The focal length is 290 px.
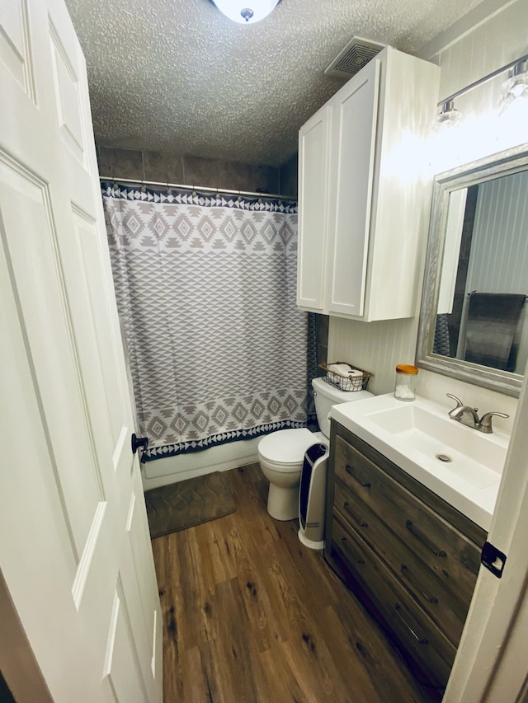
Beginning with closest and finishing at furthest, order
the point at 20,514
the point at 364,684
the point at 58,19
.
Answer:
the point at 20,514 → the point at 58,19 → the point at 364,684

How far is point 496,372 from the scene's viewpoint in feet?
3.55

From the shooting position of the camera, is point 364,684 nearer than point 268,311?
Yes

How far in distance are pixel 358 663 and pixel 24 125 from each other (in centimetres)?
185

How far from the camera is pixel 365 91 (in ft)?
3.79

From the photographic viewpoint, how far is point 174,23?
1.04 metres

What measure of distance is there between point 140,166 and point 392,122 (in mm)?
1624

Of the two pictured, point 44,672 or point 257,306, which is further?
point 257,306

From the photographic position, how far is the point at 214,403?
2.15 m

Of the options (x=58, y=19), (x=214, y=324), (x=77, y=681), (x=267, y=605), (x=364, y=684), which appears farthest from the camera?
(x=214, y=324)

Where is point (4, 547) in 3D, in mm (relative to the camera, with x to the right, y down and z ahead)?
(-263, 199, 292)

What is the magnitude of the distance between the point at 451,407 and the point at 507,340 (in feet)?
1.20

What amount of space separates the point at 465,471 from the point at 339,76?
179cm

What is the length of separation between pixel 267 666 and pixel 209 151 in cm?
279

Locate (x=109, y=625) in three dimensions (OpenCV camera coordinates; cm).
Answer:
(-31, 55, 58)

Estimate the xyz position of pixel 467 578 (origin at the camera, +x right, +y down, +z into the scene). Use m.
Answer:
(0.58, 0.65, 0.82)

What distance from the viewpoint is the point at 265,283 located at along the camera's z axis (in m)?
2.11

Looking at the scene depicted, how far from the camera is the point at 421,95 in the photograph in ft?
3.84

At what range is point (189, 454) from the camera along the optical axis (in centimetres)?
218

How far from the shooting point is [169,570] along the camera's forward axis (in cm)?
153

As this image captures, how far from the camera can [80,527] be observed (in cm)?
50

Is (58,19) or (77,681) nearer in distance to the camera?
(77,681)

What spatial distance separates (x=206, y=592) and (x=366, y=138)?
2.18 metres
